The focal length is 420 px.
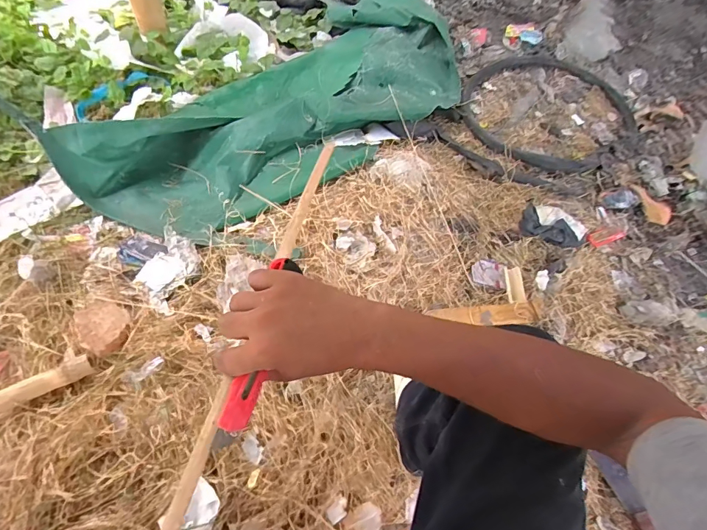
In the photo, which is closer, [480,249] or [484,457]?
[484,457]

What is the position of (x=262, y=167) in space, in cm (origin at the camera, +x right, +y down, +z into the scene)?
(-23.8, -25.6, 108.9)

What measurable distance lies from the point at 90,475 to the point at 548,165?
1311mm

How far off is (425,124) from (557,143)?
1.360 ft

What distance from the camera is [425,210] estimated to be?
100.0cm

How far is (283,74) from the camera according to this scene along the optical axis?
1.359m

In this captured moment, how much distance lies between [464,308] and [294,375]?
2.027 ft

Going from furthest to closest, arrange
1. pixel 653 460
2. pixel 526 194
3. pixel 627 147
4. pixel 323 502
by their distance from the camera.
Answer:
pixel 627 147 → pixel 526 194 → pixel 323 502 → pixel 653 460

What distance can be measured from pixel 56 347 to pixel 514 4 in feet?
6.410

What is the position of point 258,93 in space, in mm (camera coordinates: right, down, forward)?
(-293, -526, 1276)

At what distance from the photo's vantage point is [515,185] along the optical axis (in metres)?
1.128

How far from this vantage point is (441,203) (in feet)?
3.313

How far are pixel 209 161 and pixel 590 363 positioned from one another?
1005mm

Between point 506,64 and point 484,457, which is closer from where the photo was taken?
point 484,457

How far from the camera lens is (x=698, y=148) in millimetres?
1360

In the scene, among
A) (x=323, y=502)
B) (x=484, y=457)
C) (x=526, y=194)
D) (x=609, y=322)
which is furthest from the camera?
(x=526, y=194)

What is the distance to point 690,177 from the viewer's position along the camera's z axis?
128.3 cm

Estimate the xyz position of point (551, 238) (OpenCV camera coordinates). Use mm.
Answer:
(489, -64, 1024)

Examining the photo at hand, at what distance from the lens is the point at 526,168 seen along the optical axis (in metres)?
1.164

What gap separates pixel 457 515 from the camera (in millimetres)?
415

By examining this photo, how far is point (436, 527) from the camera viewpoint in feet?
1.373

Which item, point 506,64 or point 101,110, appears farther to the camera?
point 506,64

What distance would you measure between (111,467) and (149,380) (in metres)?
0.154
